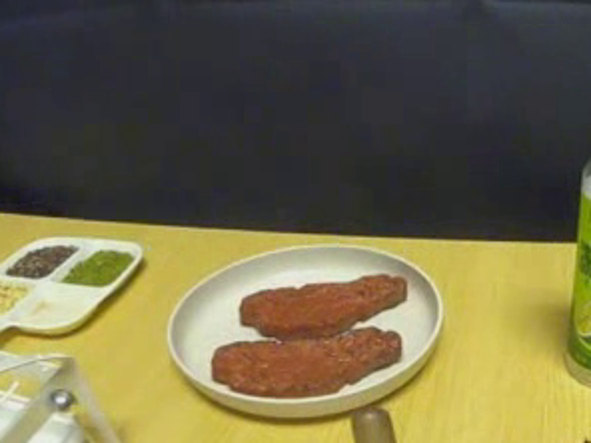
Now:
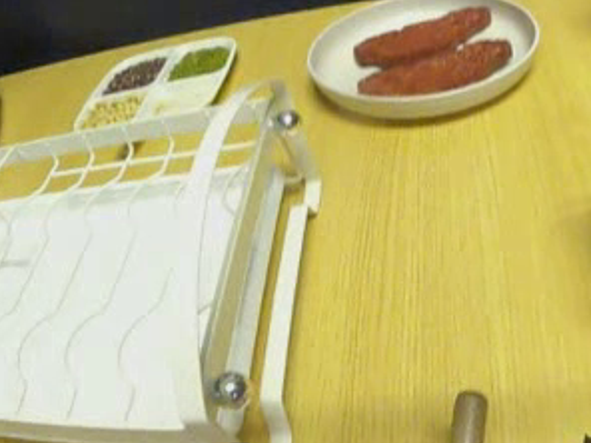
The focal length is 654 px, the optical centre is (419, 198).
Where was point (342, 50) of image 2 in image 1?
[225, 302]
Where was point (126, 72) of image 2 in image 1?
[37, 254]
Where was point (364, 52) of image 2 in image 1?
[248, 309]
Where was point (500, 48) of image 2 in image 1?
[387, 344]
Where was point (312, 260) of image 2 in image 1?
out of view
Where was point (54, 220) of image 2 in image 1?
out of view
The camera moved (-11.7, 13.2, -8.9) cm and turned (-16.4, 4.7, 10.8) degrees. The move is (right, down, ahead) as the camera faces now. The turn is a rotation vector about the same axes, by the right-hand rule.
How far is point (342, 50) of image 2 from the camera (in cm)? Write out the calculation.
In image 1: (225, 302)
Lens distortion: too large to triangulate
Depth by eye ≈ 57.6 cm
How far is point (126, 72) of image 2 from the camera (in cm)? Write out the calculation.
In image 1: (37, 254)
Lens distortion: too large to triangulate
Depth by eye ≈ 62.6 cm
